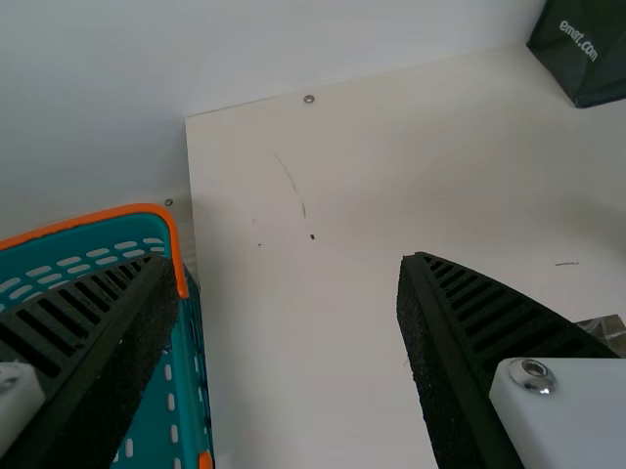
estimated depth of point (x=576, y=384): 64 mm
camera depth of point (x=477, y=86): 496 mm
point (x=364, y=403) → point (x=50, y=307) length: 301 mm
